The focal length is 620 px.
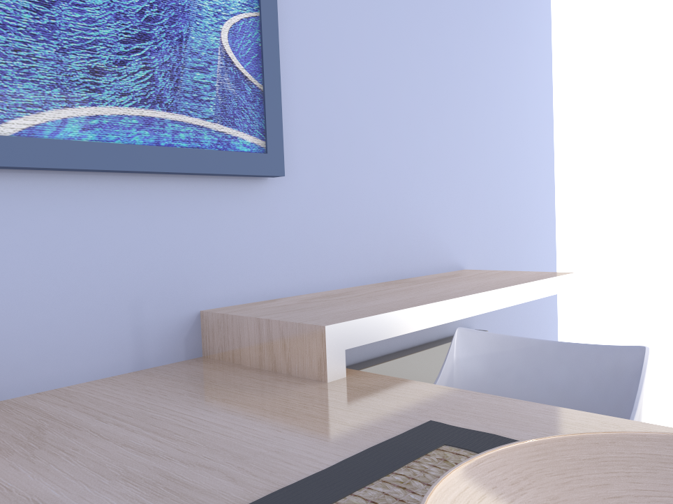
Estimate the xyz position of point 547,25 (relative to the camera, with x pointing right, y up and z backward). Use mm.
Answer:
(1063, 1141, -3113)

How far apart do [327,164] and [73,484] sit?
4.31ft

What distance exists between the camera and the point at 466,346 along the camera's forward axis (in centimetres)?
149

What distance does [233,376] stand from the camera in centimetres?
140

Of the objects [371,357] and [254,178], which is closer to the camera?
[254,178]

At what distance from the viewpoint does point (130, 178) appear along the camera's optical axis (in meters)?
1.48

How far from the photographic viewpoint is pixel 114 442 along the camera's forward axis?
1000 millimetres

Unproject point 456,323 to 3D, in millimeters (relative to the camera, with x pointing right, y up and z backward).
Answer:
(488, -293, -2519)

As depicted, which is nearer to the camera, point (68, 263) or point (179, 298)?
point (68, 263)

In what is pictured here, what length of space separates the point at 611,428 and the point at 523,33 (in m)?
2.40

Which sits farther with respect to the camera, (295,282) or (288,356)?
(295,282)

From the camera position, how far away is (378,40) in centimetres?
215

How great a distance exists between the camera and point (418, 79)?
2321mm

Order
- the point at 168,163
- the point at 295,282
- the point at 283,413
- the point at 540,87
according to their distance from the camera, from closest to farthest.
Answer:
1. the point at 283,413
2. the point at 168,163
3. the point at 295,282
4. the point at 540,87

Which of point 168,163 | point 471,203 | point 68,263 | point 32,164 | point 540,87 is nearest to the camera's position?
point 32,164

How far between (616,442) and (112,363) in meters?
1.13

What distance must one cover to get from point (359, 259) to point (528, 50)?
1.57 metres

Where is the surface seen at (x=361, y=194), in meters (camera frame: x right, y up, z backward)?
(0.08, 0.19, -2.09)

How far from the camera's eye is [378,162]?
2.16 meters

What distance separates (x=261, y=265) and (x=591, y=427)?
104cm

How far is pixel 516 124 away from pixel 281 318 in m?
1.89

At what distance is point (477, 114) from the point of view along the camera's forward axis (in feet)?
8.63

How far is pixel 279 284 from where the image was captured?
183 cm
